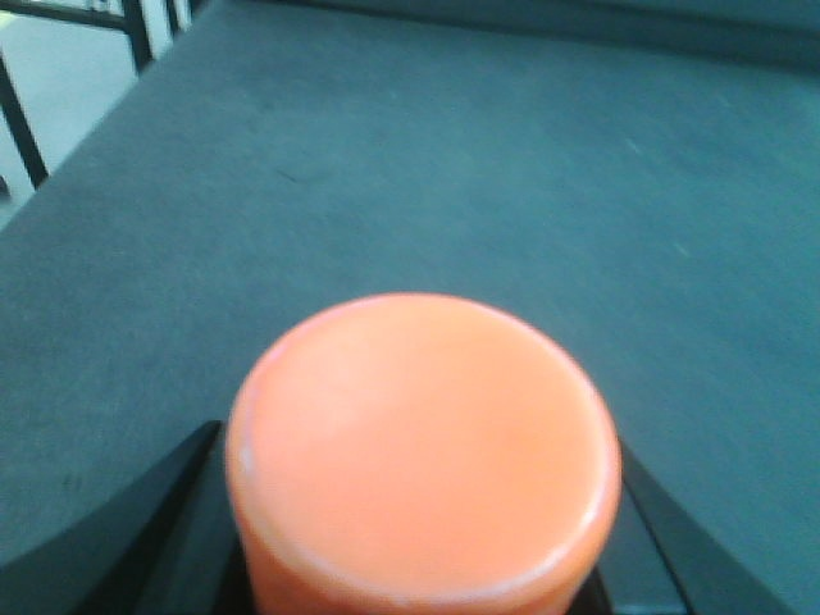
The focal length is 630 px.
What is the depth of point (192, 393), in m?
0.312
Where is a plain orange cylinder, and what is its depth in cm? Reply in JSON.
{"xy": [423, 455], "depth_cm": 8.0}
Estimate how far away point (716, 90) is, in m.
0.559
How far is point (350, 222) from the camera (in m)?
0.409
